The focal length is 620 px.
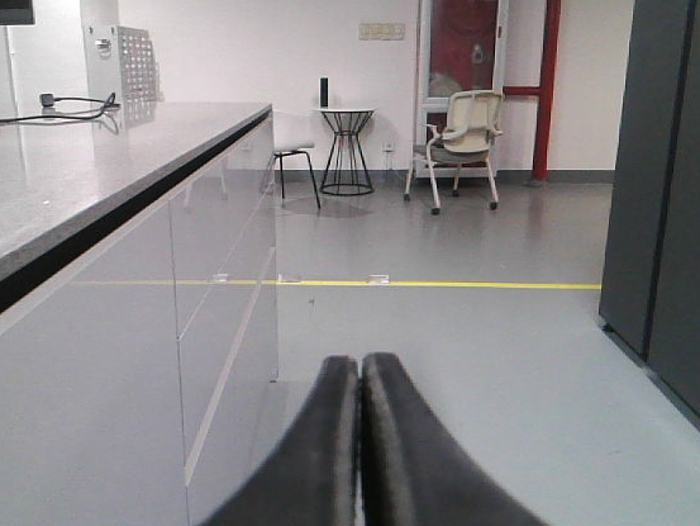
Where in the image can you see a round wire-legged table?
(346, 147)

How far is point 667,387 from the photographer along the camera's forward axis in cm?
217.0

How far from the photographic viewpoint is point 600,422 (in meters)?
2.003

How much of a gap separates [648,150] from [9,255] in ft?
7.395

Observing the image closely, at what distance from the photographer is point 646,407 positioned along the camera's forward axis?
210.3 cm

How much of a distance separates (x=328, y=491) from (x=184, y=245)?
819 mm

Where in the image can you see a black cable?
[47, 100]

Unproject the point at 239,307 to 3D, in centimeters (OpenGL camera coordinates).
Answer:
(-23.4, -9.4, -132.8)

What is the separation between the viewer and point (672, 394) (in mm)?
2132

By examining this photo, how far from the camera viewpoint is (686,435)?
1.952 metres

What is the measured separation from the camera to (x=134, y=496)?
679 millimetres

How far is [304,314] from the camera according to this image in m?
2.774

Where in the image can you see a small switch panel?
(380, 31)

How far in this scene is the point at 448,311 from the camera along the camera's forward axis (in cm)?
283.9

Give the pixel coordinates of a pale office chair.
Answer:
[462, 141]

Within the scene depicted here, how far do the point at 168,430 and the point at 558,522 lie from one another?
45.19 inches

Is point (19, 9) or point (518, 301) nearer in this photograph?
point (19, 9)

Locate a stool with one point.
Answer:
(295,148)

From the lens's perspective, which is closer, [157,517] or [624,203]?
[157,517]

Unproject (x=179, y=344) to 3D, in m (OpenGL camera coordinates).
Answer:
(-0.230, -0.109, -0.843)

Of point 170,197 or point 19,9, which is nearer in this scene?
point 170,197

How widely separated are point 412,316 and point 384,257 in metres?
0.858

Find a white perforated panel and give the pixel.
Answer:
(133, 65)
